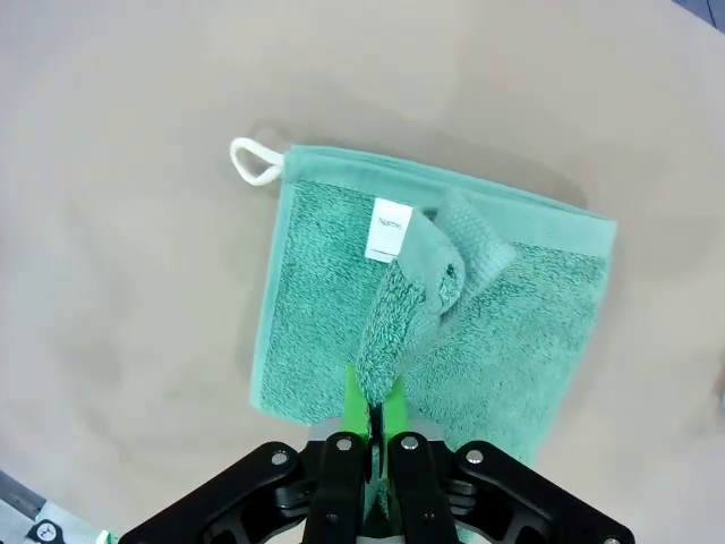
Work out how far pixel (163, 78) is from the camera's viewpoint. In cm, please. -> 20.4
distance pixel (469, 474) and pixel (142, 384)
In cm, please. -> 27.0
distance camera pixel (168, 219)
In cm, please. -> 23.1
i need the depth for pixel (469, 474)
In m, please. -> 0.090
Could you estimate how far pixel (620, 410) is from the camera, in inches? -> 9.8
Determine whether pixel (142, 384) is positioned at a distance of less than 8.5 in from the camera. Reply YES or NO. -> NO
